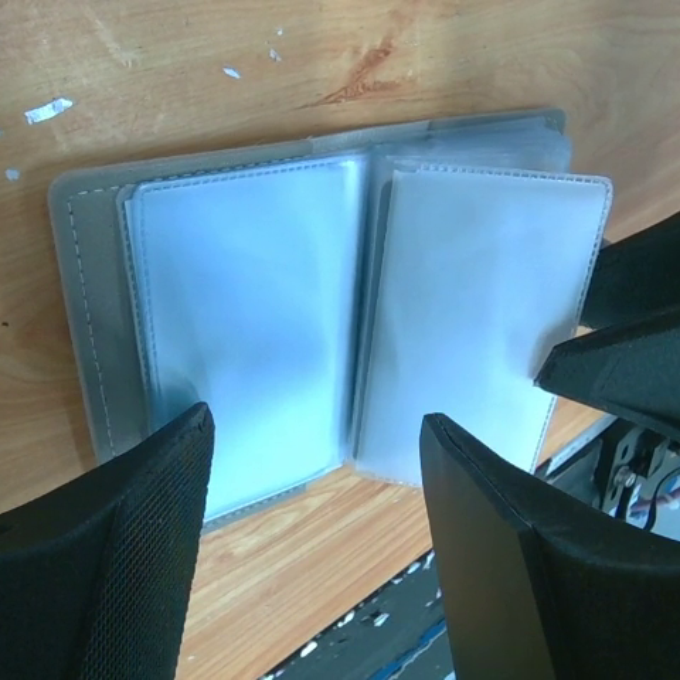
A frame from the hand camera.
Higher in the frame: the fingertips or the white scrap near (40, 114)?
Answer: The white scrap near (40, 114)
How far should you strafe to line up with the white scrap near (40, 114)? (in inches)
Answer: Left: 2.0 in
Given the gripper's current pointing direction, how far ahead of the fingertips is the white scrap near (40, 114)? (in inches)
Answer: Approximately 0.8 in
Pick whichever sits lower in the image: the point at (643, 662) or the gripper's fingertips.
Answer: The point at (643, 662)
